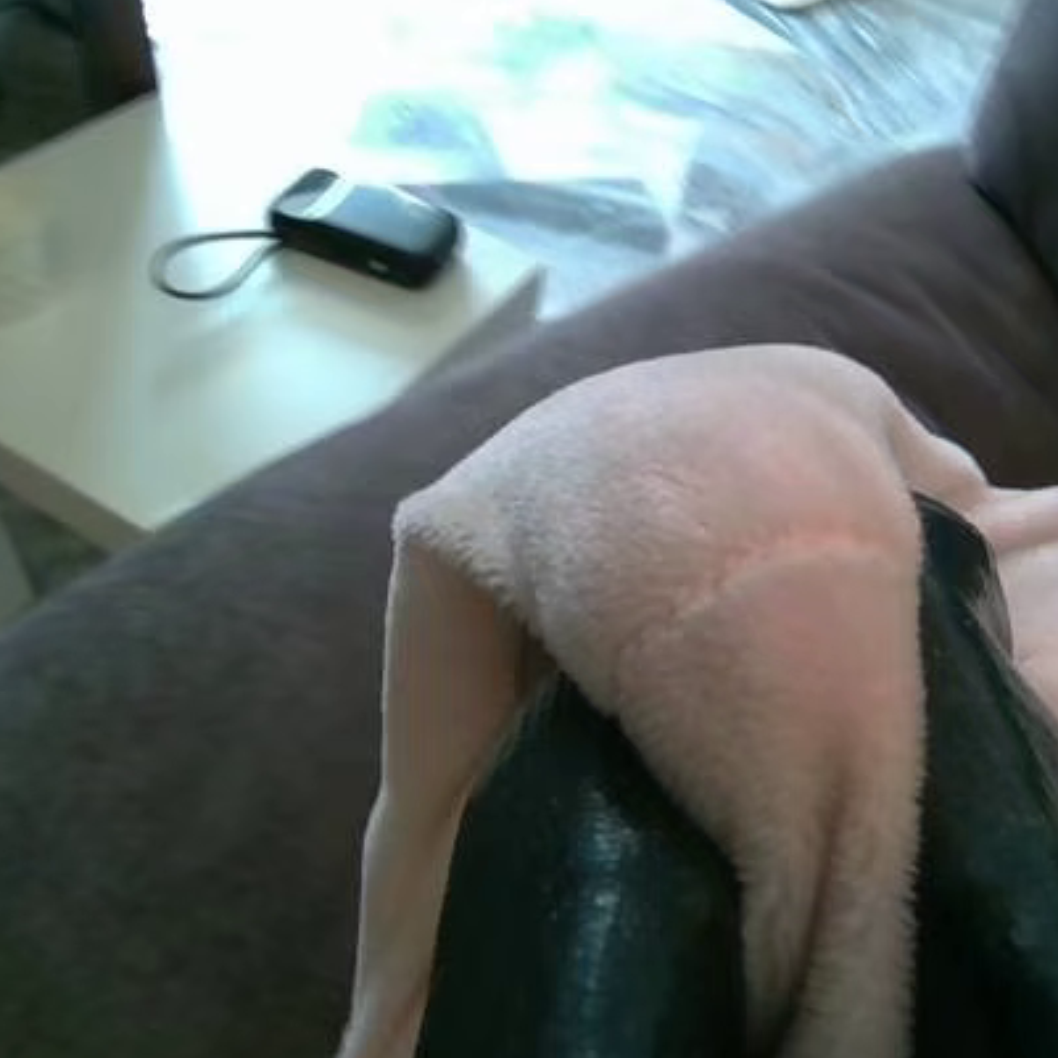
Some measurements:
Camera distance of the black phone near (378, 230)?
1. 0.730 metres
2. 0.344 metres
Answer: 1.
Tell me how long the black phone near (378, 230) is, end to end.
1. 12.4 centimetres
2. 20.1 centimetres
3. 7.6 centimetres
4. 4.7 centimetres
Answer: 1.
